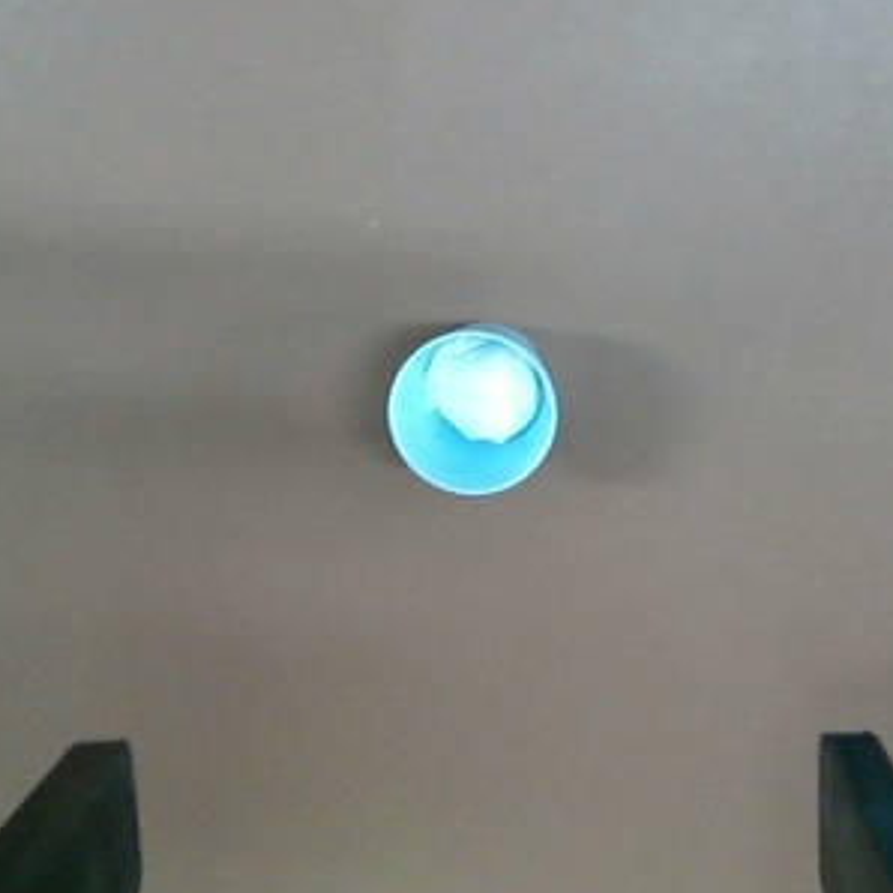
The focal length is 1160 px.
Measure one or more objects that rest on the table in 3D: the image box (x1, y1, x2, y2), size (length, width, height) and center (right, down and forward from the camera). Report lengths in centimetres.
1. blue plastic cup: [387, 324, 557, 494], [7.9, 7.9, 4.1], [1.4, -2.0, 59.6] cm

